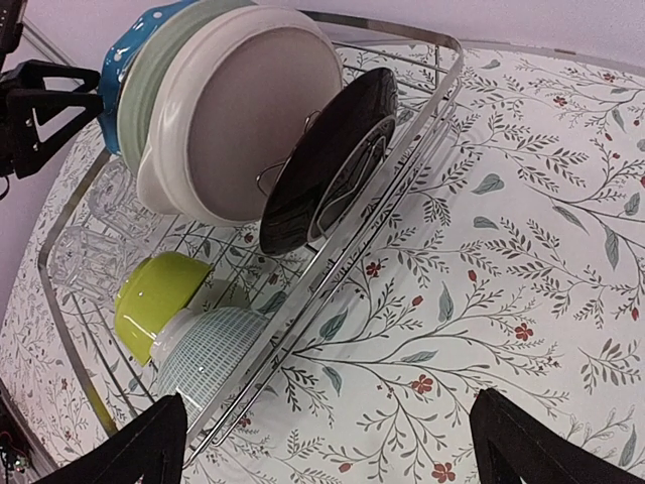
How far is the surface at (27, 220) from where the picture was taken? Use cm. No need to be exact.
I'd estimate 59 cm.
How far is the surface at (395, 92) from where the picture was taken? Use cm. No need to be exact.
I'd estimate 22 cm.
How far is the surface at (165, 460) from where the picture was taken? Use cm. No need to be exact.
I'd estimate 8 cm.
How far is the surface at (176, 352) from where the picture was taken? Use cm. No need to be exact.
I'd estimate 20 cm.
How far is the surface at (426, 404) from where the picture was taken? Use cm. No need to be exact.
I'd estimate 24 cm.
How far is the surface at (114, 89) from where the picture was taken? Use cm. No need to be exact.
I'd estimate 24 cm.
